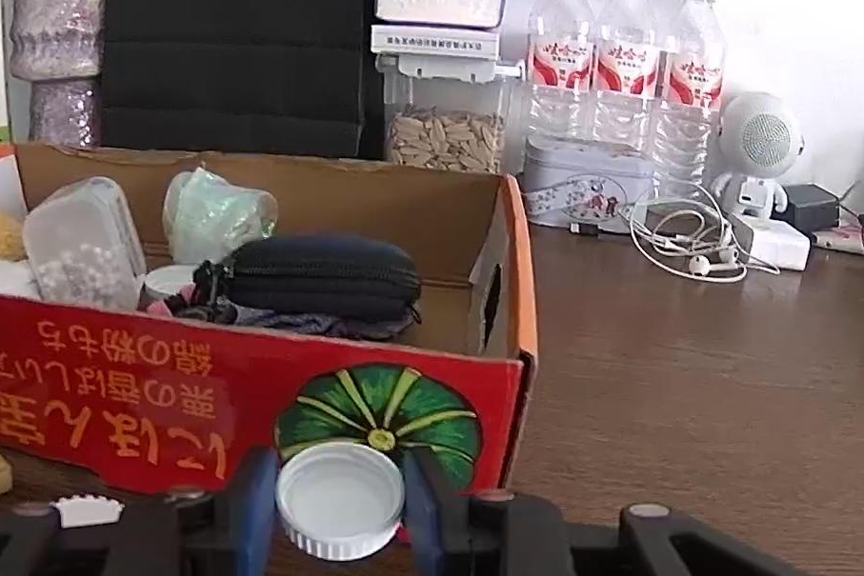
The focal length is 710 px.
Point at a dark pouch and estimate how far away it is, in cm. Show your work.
Location: (346, 276)
Edge pixels: (314, 313), (323, 234)
Size in pixels = √((323 - 314)² + (313 - 234)²) = 80 px
Real size ≈ 2.8 cm
Depth = focal length · real size / size in pixels = 710 · 2.8 / 80 = 24.8 cm
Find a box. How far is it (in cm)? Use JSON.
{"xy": [150, 401], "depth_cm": 20.9}
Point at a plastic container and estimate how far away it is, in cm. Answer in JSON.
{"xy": [695, 40], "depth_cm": 55.4}
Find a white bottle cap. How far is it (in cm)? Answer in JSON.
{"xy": [335, 491], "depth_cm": 12.3}
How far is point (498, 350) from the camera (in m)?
0.232
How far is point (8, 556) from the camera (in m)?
0.074
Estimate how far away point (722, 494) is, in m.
0.238
